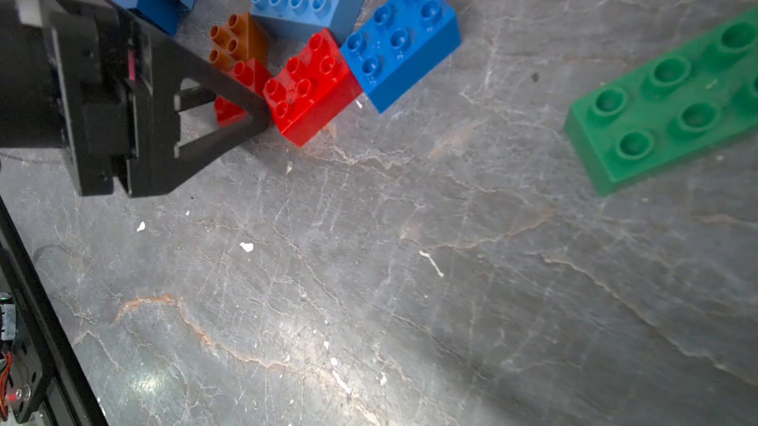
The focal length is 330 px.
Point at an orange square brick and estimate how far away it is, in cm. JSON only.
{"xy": [240, 40], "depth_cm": 20.3}
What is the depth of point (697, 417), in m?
0.110
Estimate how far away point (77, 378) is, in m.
0.297
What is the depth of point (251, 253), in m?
0.209
